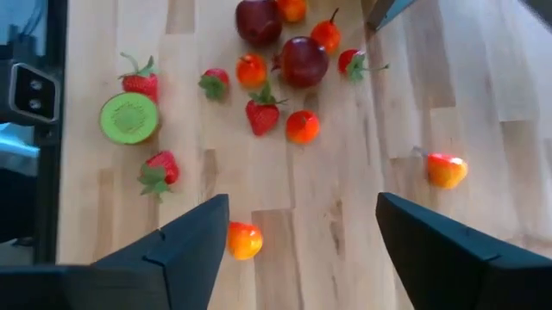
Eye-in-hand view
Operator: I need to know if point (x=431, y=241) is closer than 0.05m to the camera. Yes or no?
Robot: no
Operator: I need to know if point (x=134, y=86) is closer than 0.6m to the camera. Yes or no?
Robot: yes
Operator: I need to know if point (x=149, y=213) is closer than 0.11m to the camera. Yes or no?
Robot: no
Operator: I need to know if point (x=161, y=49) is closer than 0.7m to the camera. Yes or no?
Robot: yes
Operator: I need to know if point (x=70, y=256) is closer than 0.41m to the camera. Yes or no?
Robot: yes
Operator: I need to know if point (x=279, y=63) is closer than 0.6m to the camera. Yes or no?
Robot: yes
